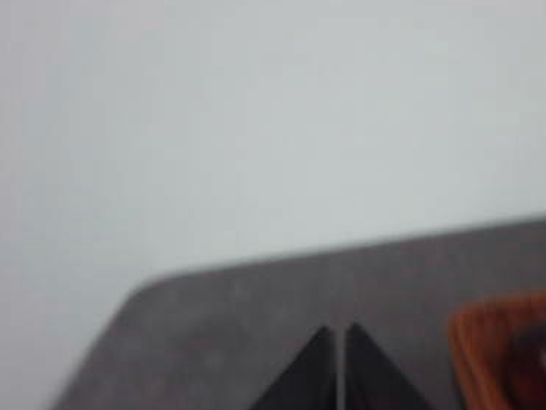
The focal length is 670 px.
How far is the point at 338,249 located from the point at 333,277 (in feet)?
0.25

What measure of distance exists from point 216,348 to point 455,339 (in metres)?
0.26

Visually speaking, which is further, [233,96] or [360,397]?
[233,96]

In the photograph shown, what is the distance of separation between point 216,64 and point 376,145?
0.20 metres

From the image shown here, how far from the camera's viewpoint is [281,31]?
2.315 feet

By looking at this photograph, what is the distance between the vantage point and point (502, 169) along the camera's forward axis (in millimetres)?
748

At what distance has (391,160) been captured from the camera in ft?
2.46

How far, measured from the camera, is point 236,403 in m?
0.55

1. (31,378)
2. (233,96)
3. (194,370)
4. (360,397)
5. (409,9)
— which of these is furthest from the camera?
(31,378)

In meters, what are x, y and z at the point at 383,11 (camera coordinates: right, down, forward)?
(0.116, -0.204, 0.691)

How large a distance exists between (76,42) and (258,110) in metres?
0.20

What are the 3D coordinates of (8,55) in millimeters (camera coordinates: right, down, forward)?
(-275, -157, 733)

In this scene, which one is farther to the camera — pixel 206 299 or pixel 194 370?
pixel 206 299

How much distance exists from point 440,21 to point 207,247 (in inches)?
14.50

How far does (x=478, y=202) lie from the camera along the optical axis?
76.4cm

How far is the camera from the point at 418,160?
74.9cm

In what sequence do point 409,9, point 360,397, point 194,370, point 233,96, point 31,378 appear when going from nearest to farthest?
point 360,397, point 194,370, point 409,9, point 233,96, point 31,378

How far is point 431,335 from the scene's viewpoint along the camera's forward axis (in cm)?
57.8

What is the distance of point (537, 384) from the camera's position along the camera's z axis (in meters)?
0.40

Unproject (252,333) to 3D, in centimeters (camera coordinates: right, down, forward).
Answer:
(-1.9, 12.3, 65.3)

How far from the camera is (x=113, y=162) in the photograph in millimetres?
770

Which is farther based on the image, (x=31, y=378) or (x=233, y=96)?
(x=31, y=378)

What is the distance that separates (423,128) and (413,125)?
0.01m
